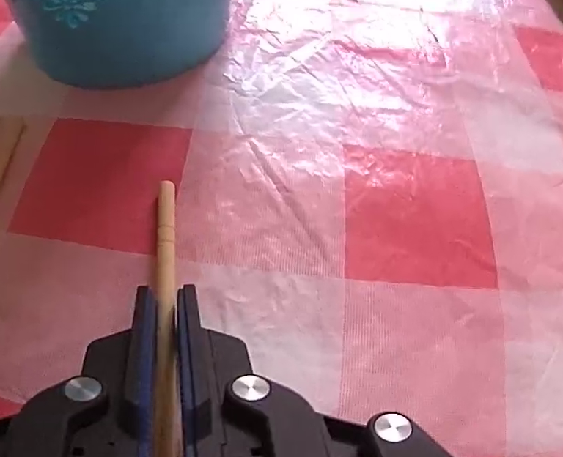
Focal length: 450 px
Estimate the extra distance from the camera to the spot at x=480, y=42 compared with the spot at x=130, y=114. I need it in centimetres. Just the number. 4.9
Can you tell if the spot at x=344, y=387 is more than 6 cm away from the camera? yes
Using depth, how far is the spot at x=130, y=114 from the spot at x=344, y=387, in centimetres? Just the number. 12.7
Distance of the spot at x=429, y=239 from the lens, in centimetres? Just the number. 15.0
